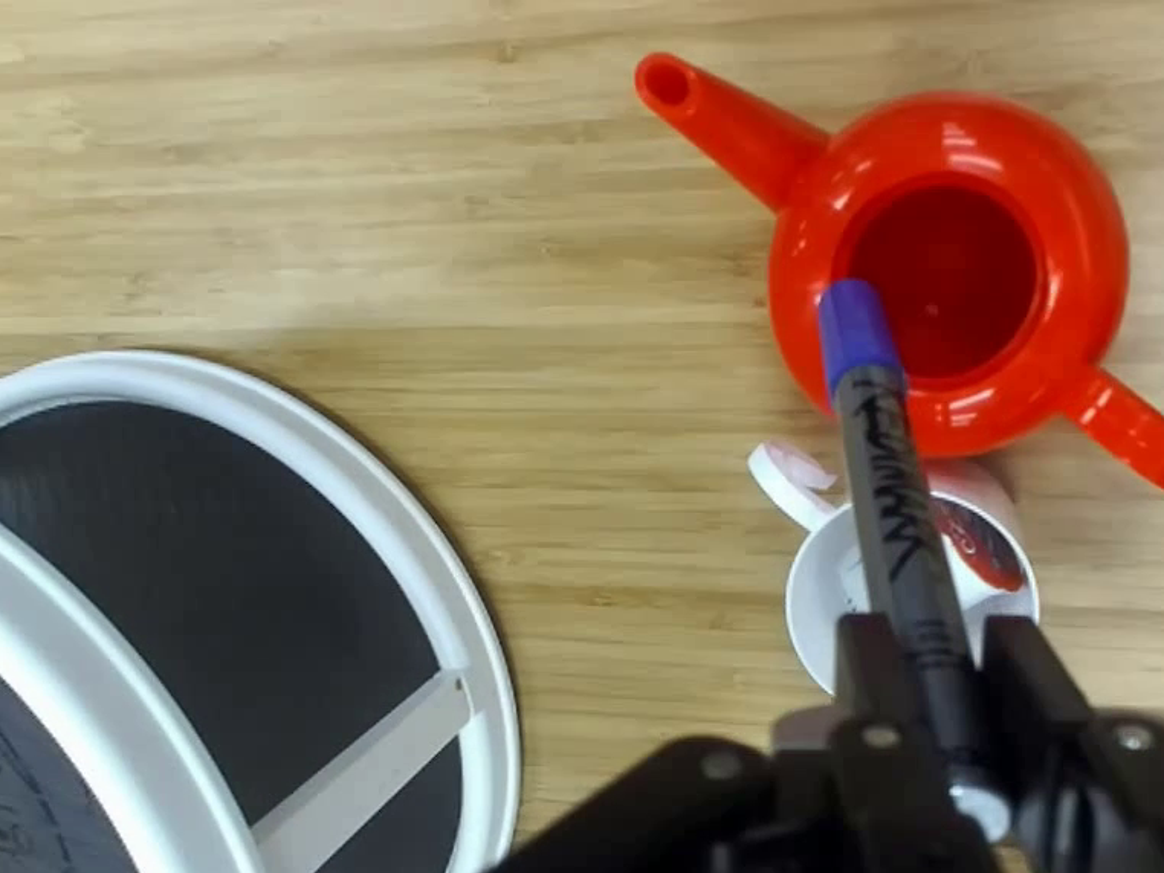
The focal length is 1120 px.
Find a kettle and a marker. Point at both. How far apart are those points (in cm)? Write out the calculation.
Kettle: at (1073, 292), depth ≈ 28.7 cm
Marker: at (895, 489), depth ≈ 19.2 cm
Offset across the image ≈ 8.1 cm
Depth offset = 28.7 − 19.2 = 9.5 cm
Total distance = √(offset across the image² + depth offset²) = √(8.1² + 9.5²) = 12.5 cm
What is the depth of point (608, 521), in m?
0.433
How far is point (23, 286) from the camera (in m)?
0.460
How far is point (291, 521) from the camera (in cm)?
44.1
